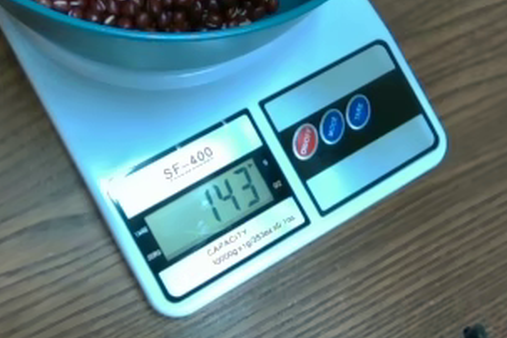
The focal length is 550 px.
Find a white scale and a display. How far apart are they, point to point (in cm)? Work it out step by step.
White scale: at (241, 153), depth ≈ 22.8 cm
Display: at (230, 196), depth ≈ 22.5 cm
Gap across the image ≈ 1.9 cm
Depth gap = 22.8 - 22.5 = 0.3 cm
Straight-line distance = √(gap across the image² + depth gap²) = √(1.9² + 0.3²) = 1.9 cm
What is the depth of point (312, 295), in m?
0.238
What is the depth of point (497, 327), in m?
0.244
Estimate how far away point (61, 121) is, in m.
0.222
